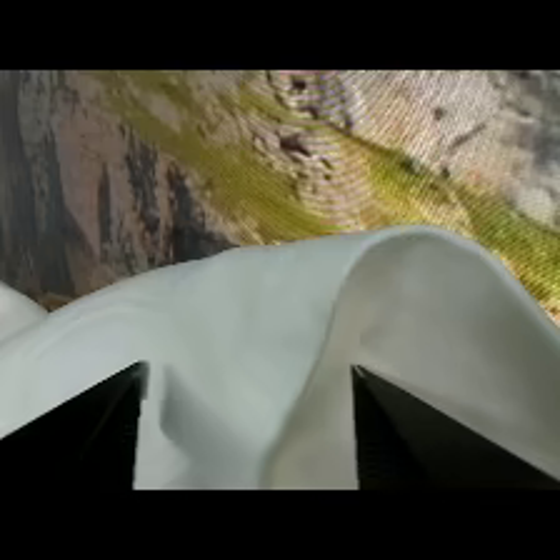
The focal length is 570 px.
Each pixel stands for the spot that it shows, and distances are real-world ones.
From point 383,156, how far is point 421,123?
0.054 ft

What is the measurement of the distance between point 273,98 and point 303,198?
4.1 cm

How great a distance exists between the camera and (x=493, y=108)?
19.1 cm

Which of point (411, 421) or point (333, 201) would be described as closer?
point (411, 421)

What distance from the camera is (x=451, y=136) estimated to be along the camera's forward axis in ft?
0.65

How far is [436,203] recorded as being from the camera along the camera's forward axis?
8.04 inches

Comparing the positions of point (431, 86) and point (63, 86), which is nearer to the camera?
point (431, 86)

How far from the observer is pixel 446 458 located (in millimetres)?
144

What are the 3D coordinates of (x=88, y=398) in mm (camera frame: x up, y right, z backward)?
(-24, -41, -153)

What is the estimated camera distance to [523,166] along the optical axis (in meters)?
0.19

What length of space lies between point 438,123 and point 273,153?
2.51 inches

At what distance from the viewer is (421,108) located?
0.20 metres

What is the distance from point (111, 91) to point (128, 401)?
0.16 meters

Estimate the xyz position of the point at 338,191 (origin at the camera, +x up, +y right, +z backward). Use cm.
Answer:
(4.5, 3.7, -22.0)

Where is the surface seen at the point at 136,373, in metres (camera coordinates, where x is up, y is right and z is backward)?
(-0.020, -0.033, -0.180)

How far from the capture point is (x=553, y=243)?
0.625 feet

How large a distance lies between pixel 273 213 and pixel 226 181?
2.6cm

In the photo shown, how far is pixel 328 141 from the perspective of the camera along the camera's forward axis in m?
0.22

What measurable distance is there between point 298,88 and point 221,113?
0.04 metres

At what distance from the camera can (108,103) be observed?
26.4 centimetres

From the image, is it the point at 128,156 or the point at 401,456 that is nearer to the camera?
the point at 401,456
